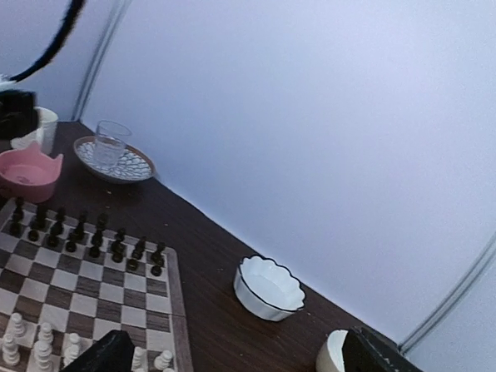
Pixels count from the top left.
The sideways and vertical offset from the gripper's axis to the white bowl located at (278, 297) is 0.082 metres right and 0.291 metres down.
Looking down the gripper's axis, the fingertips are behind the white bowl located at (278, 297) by 0.327 metres.
